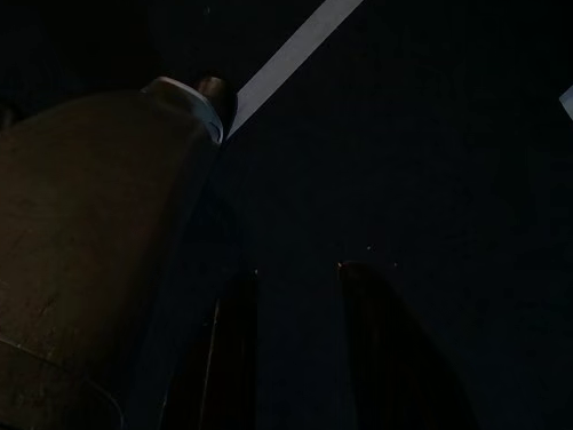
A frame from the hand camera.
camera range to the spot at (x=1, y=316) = 3in
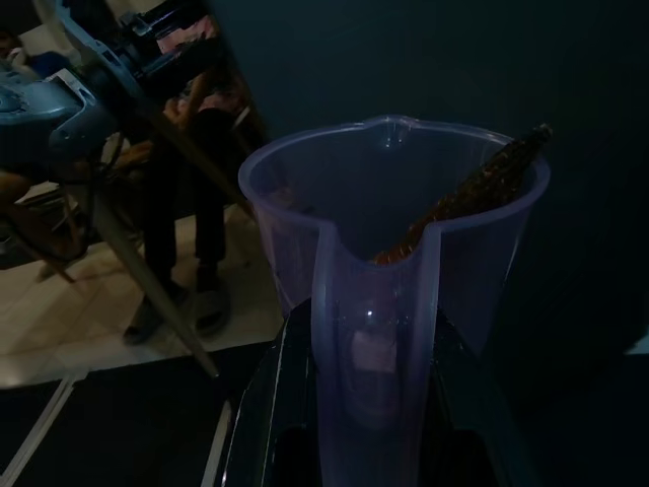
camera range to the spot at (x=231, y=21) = 16in
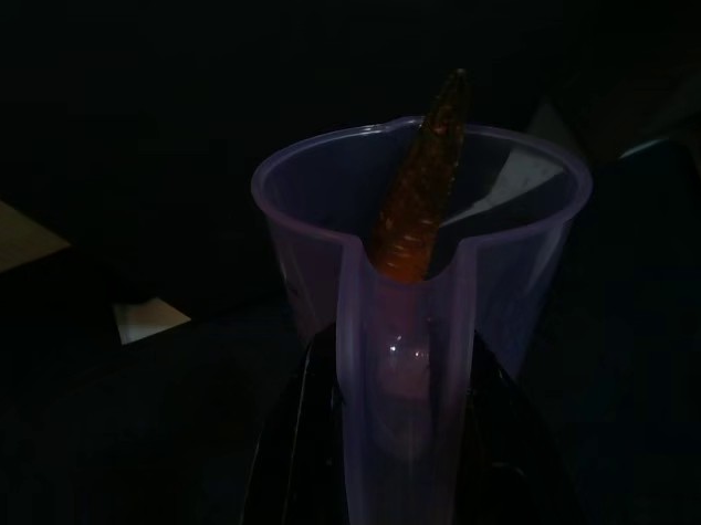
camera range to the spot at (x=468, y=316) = 3in
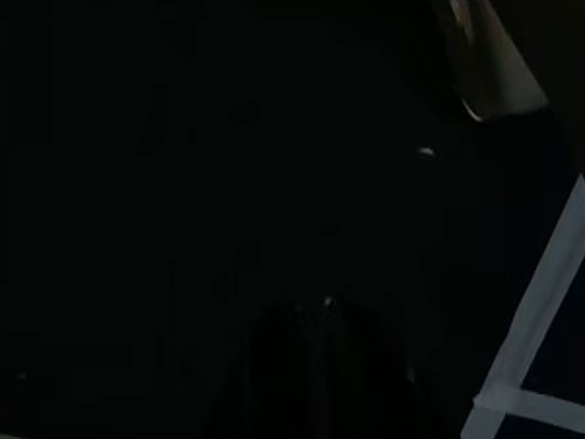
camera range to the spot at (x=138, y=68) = 24in
